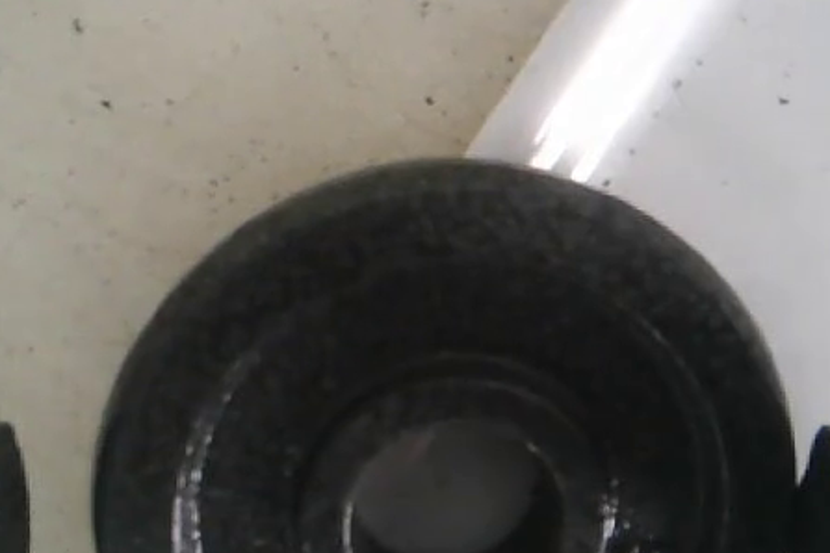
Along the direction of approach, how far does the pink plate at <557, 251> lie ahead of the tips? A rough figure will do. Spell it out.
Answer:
not in this picture
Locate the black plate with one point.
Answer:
<442, 472>
